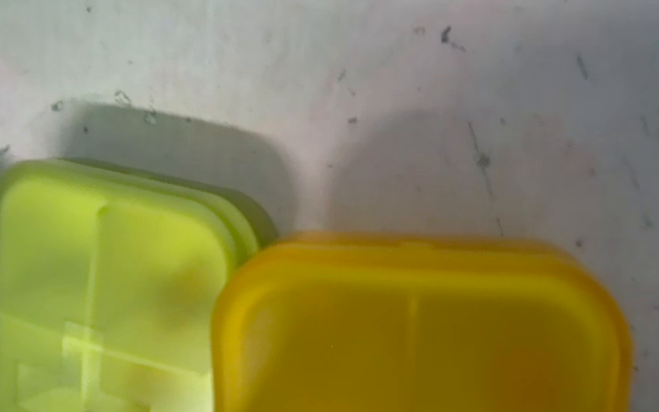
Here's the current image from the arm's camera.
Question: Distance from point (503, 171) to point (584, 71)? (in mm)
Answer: Roughly 25 mm.

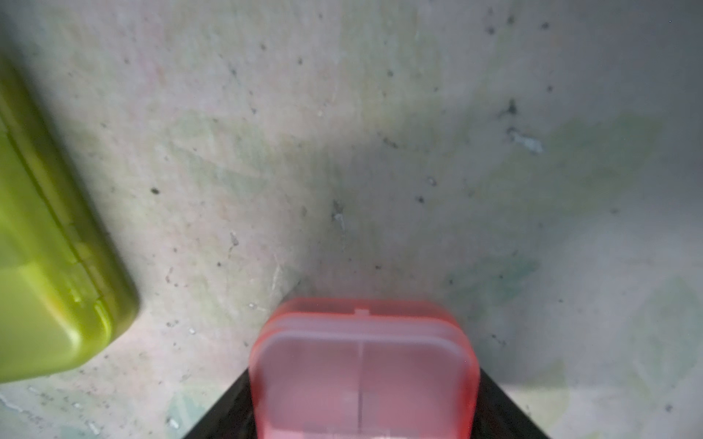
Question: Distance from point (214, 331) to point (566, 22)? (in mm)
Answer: Roughly 143 mm.

